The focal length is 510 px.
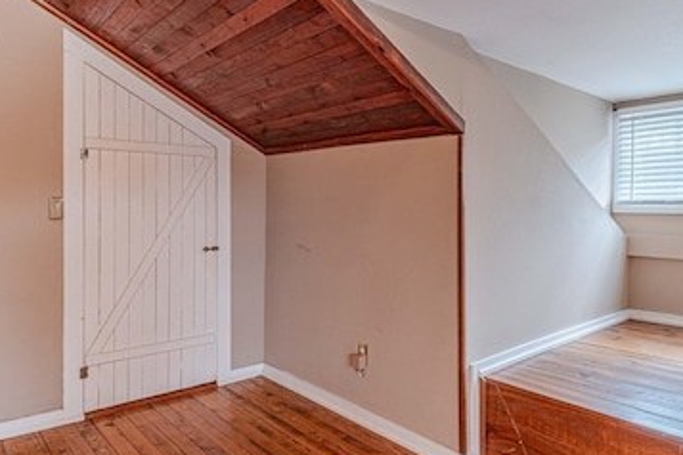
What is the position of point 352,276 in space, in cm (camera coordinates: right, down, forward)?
(8, 30, 320)

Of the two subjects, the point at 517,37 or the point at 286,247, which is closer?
the point at 517,37

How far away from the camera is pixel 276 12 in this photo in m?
2.18

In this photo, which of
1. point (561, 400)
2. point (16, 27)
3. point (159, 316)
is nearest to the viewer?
point (561, 400)

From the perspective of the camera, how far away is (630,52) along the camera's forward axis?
8.89ft

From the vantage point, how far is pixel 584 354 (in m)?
3.00

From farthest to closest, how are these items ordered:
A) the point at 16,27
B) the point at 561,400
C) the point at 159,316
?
1. the point at 159,316
2. the point at 16,27
3. the point at 561,400

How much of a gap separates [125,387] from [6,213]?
1306 millimetres

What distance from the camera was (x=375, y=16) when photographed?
2.15 meters

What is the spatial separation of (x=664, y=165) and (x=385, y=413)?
2.72 m

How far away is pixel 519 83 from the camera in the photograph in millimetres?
3001

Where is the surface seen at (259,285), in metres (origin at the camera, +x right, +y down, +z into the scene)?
(-0.64, 0.45, 4.01)

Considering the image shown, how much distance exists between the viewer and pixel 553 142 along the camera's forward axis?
322 centimetres

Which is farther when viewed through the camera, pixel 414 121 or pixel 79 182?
pixel 79 182

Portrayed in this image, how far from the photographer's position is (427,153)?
2.69 metres

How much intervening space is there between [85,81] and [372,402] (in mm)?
2610

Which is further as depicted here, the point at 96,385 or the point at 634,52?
the point at 96,385

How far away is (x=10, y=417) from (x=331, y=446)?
5.98 ft

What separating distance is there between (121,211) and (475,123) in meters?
2.27

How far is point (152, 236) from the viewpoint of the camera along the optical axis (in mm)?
3457

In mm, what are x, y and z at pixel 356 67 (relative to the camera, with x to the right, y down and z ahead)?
(77, -767, 2406)

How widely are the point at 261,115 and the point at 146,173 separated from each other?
86cm

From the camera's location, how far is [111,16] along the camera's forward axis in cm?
277
